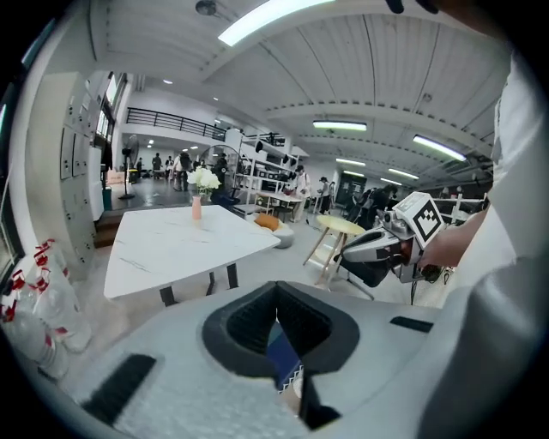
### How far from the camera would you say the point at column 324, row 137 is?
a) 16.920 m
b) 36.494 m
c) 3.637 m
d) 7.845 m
c)

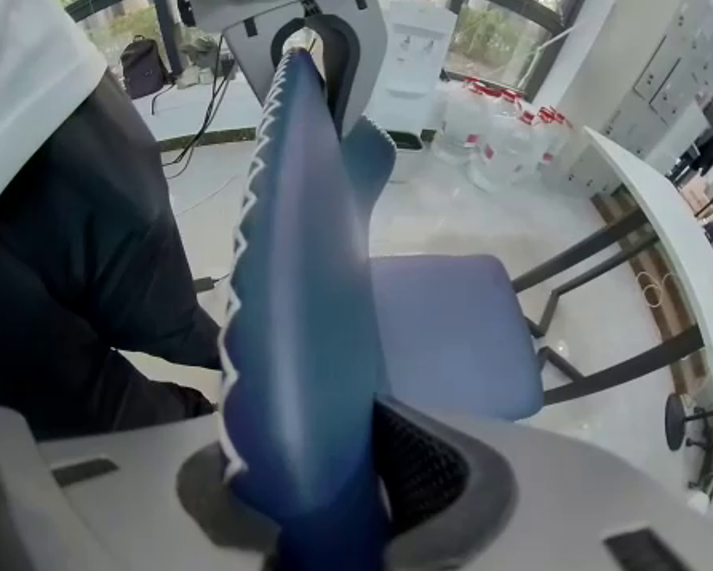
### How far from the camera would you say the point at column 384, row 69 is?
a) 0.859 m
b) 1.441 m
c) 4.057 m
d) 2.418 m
a)

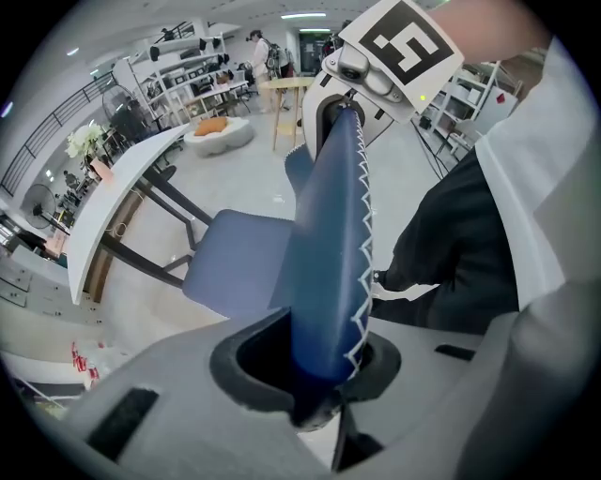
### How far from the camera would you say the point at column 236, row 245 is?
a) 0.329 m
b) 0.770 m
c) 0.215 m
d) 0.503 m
d)

